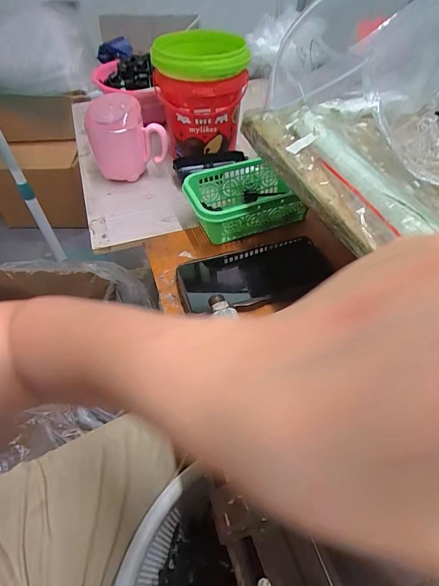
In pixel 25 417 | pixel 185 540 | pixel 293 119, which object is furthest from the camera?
pixel 25 417

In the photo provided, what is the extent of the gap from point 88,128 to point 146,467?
0.431 m

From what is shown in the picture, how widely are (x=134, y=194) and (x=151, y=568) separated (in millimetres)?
482

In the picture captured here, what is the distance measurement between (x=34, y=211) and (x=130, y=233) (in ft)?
2.787

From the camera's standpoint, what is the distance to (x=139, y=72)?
570 millimetres

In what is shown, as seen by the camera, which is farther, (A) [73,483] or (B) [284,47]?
(B) [284,47]

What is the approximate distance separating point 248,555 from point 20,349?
186 millimetres

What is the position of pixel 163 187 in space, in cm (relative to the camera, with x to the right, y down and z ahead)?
(-8.5, -16.0, 50.8)

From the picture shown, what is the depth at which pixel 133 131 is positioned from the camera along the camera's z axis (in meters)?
0.445

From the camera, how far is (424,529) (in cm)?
5.8

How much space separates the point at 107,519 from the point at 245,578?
0.212 meters

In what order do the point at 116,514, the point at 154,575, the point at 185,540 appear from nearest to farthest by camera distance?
the point at 116,514 < the point at 154,575 < the point at 185,540

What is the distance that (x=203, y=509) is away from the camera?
45.3 cm

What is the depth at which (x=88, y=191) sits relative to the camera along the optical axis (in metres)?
0.500

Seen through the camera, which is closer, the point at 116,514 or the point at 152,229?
the point at 116,514

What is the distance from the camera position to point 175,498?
39.7cm

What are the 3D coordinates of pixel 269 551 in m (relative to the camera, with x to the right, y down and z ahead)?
(0.030, 0.155, 0.200)

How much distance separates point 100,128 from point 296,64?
0.298 m

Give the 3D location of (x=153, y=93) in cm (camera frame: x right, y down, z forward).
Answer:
(-11.1, -33.4, 55.7)

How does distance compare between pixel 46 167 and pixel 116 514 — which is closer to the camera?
pixel 116 514

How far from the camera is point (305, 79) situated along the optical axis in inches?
20.60

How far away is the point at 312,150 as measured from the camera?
0.908ft

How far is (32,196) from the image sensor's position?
3.429 ft
